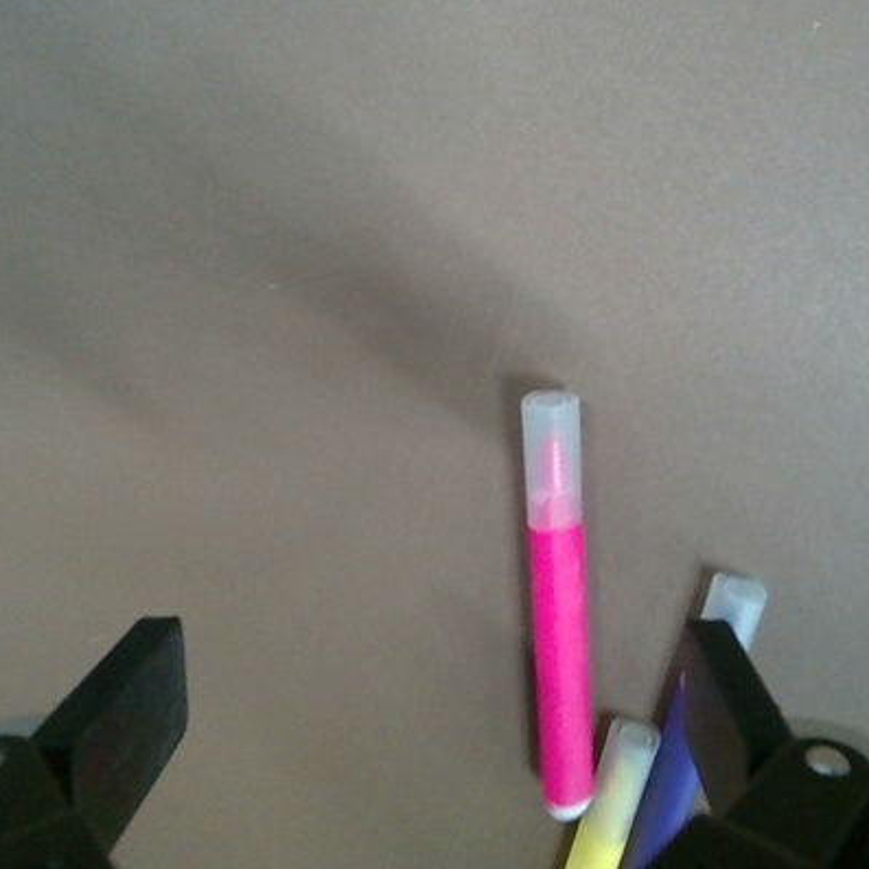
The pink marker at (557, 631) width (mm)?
16 millimetres
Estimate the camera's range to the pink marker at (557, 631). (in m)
0.24 metres
